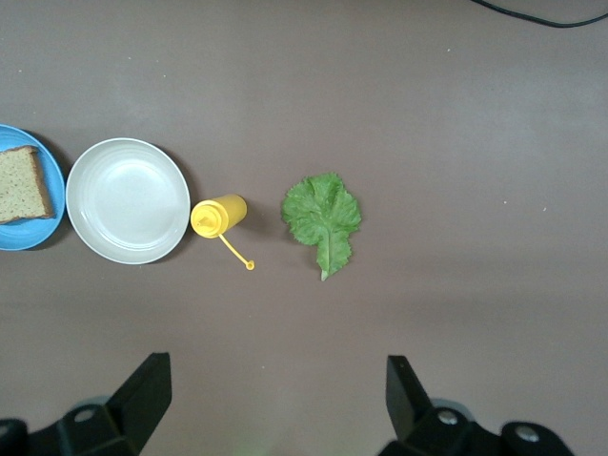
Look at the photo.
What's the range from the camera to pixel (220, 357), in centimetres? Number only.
64.2
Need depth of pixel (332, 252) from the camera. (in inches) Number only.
23.2
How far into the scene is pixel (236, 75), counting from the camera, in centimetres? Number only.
56.2
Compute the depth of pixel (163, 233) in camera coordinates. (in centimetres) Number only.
60.3
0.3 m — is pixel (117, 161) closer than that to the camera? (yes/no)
No.
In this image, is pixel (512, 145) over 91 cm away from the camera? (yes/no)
No.
